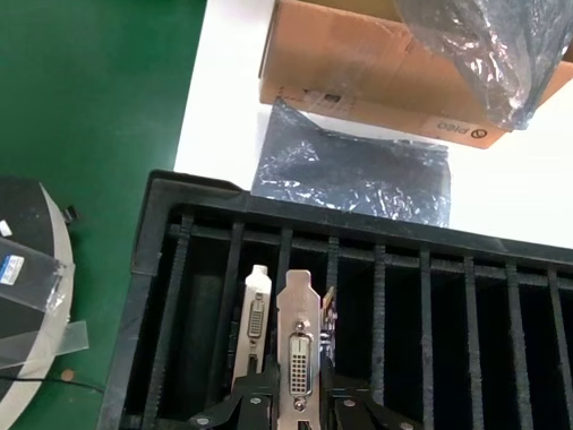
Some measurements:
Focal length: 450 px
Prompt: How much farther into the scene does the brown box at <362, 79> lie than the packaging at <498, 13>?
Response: about 18.3 centimeters

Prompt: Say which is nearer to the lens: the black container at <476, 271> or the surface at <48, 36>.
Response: the black container at <476, 271>

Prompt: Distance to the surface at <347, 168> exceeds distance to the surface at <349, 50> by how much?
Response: about 7.1 centimeters

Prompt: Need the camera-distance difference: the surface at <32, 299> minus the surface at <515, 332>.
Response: about 51.2 centimeters

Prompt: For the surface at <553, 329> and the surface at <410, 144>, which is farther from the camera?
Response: the surface at <410, 144>

